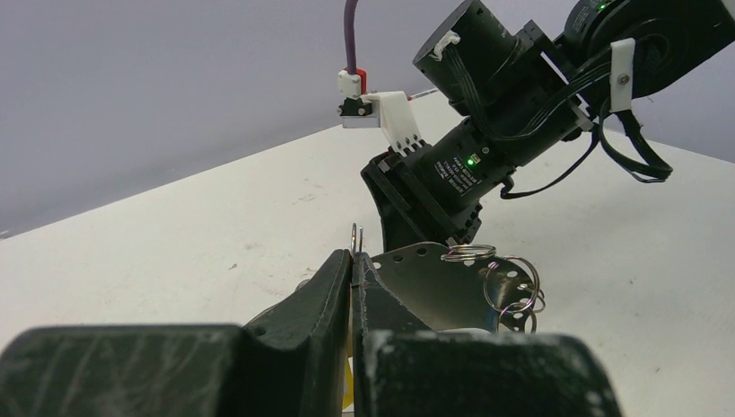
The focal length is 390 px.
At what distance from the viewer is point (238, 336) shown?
0.04 metres

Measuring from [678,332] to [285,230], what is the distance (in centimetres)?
42.9

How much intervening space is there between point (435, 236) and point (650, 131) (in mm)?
606

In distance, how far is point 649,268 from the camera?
0.40 metres

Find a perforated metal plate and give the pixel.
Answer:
[455,291]

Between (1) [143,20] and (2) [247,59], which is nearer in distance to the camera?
(1) [143,20]

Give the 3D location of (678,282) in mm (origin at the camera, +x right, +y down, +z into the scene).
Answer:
(312, 74, 384)

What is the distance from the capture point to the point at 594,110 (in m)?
0.24

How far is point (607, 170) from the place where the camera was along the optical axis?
0.57 meters

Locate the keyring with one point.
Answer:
(355, 235)

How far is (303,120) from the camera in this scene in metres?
0.80

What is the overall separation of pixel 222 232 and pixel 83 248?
0.19 metres

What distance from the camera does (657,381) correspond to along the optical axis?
303 mm

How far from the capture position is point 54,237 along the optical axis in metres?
0.55

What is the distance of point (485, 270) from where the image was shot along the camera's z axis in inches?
5.94

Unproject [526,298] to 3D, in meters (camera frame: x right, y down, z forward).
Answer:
(0.062, 0.035, 0.151)

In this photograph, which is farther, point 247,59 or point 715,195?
point 247,59

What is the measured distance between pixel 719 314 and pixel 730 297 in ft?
0.09
